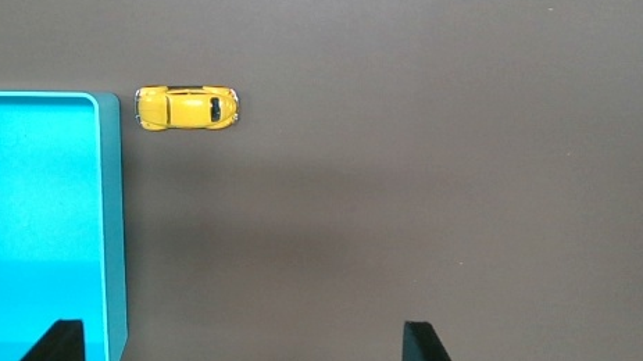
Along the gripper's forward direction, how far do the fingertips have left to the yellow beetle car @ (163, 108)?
About 412 mm, forward only.

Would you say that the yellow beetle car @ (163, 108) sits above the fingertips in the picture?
Yes.

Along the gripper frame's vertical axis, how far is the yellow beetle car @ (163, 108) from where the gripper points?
Shift 48 mm up.

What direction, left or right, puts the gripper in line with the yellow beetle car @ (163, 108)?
It's left for the yellow beetle car @ (163, 108).

